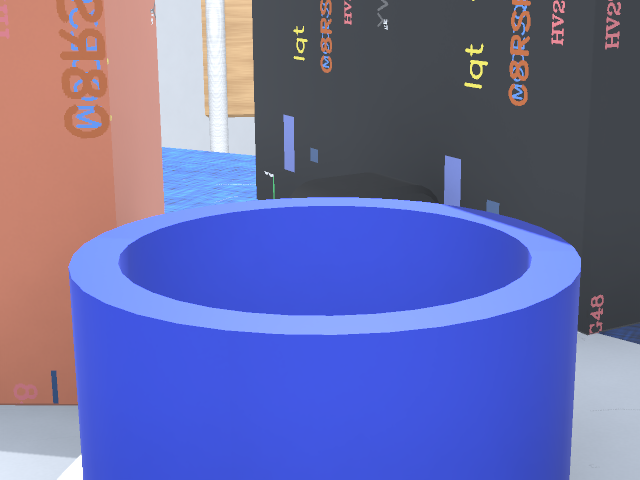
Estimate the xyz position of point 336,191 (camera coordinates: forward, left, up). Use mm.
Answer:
(326, -5, 14)

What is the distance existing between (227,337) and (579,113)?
0.160 metres

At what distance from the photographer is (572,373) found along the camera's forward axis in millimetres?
193

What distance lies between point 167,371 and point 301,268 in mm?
80

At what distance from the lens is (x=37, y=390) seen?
25.5 centimetres

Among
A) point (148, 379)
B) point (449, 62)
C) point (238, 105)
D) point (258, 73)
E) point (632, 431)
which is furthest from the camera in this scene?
point (238, 105)

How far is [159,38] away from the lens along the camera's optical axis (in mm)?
3771

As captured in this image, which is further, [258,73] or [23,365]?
[258,73]

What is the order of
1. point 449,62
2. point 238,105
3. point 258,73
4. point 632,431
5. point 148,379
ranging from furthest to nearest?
point 238,105 > point 258,73 > point 449,62 > point 632,431 > point 148,379

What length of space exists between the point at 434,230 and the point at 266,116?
8.90 inches

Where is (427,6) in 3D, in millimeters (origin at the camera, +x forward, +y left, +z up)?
(343, -34, 73)

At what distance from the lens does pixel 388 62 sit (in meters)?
0.367

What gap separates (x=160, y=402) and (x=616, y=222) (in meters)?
0.166

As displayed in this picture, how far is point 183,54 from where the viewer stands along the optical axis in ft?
12.677

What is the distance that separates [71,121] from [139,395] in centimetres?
8.6

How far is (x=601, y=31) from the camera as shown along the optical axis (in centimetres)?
28.0

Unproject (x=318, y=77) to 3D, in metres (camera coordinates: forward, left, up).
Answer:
(0.409, 0.001, 0.060)

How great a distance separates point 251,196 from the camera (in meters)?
0.479

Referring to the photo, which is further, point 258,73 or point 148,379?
point 258,73

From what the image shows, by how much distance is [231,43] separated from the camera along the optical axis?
5.305ft

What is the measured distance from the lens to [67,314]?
0.250m

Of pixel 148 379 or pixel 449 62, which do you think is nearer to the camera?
pixel 148 379
